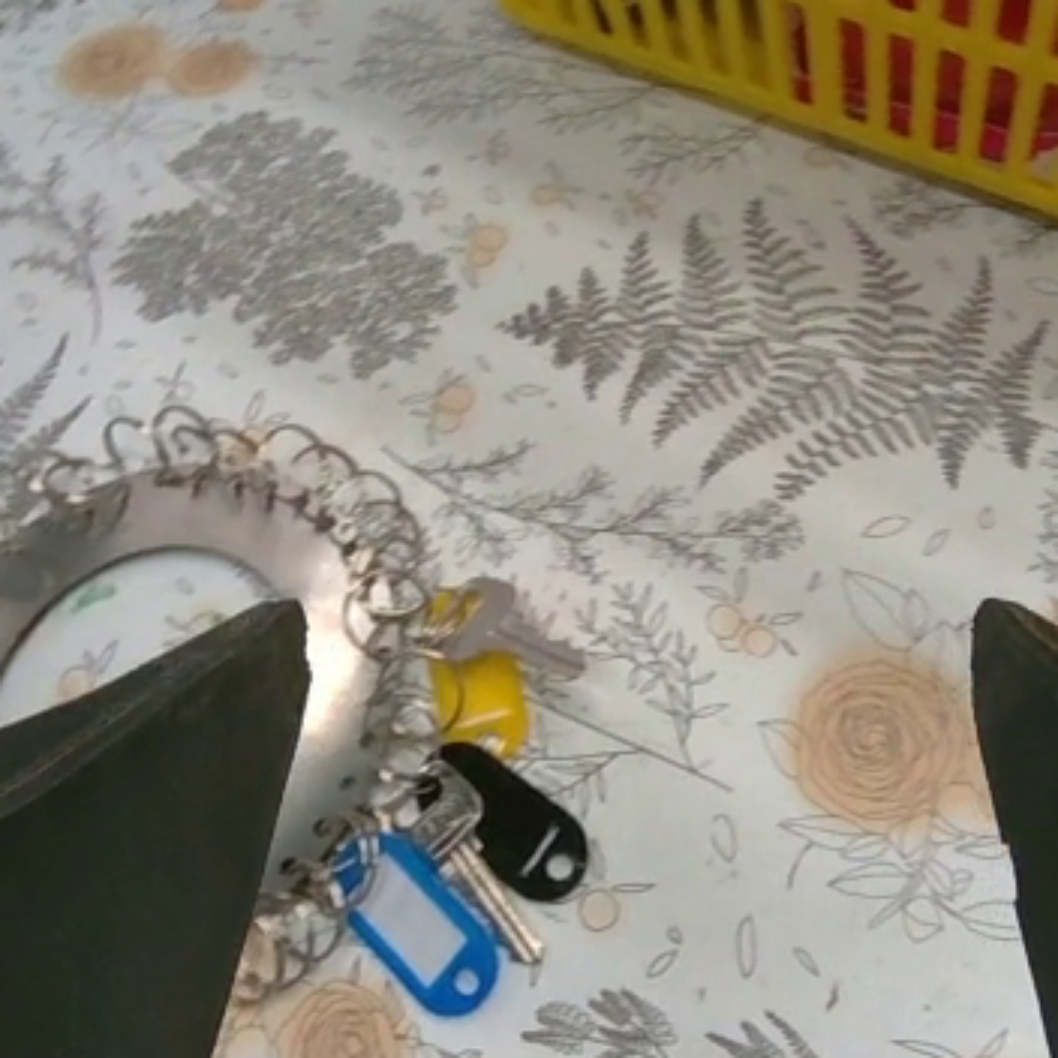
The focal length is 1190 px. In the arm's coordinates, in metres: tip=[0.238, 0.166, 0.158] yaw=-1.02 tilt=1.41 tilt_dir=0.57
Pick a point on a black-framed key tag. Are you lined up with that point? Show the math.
Black-framed key tag: pixel (533, 843)
Spot straight below the gripper: (713, 878)
Error right in the image ≈ -0.042 m
Error up in the image ≈ 0.008 m
Image right, in the arm's axes = (cos(yaw), sin(yaw)) = (cos(-1.02), sin(-1.02)) = (0.523, -0.852)
Image up, in the arm's axes = (-sin(yaw), cos(yaw)) = (0.852, 0.523)
Move = error right × image right + error up × image up = -0.042 × (0.523, -0.852) + 0.008 × (0.852, 0.523) = (-0.015, 0.040) m
Target = tip + move = (0.238, 0.166) + (-0.015, 0.040) = (0.223, 0.206) m
Distance to move = √((-0.015)² + 0.040²) = 0.043 m
Lined up (within 0.02 m)? 0.043 ≥ 0.02, so no
